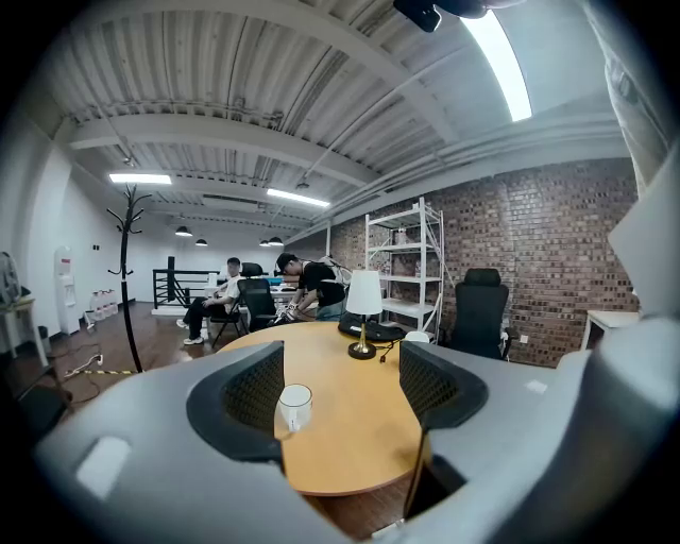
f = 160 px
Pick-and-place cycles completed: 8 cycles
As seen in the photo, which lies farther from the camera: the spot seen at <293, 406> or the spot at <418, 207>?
spot at <418, 207>
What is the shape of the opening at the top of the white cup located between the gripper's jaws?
The opening is round.
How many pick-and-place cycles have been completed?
8 cycles
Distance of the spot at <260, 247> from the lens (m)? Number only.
4.97
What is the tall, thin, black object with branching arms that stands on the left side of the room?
It is a coat rack.
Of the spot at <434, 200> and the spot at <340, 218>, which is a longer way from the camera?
spot at <340, 218>
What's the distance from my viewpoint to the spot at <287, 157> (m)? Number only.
1.82
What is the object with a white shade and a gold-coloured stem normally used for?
It is normally used to provide light.
